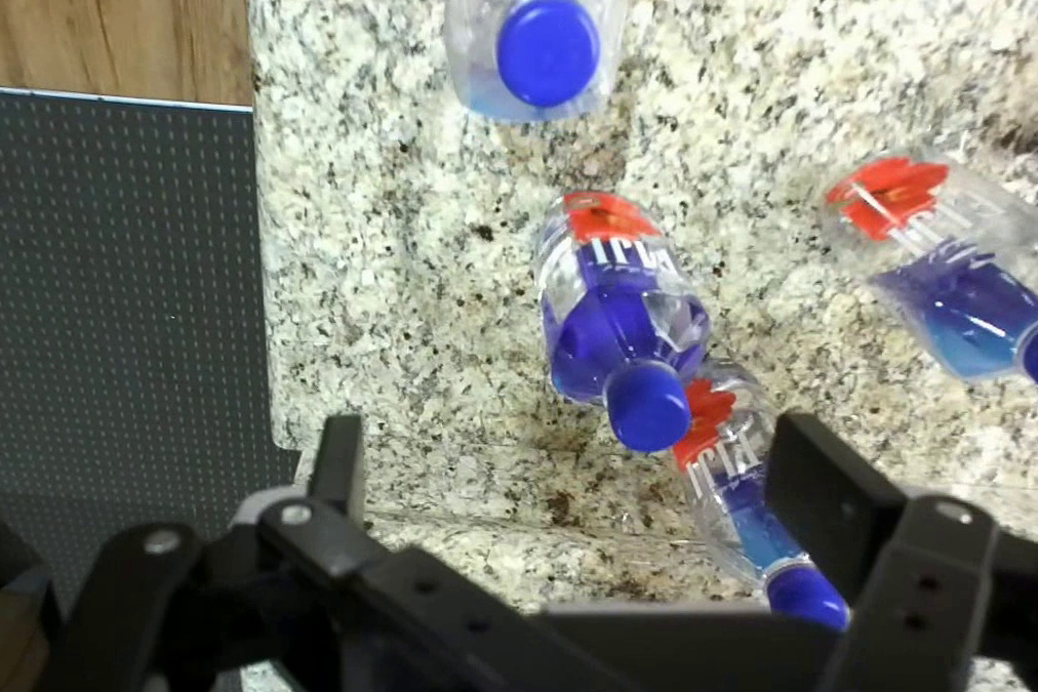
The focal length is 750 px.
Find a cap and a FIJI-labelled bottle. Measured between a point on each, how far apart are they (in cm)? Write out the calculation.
Cap: pixel (547, 47), depth ≈ 21.4 cm
FIJI-labelled bottle: pixel (720, 452), depth ≈ 41.2 cm
Offset across the image ≈ 18.6 cm
Depth offset = 41.2 - 21.4 = 19.8 cm
Straight-line distance = sqrt(offset across the image^2 + depth offset^2) = sqrt(18.6^2 + 19.8^2) = 27.2 cm
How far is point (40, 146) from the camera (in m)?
1.31
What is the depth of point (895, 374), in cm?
48.0
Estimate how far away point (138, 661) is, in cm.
8.4
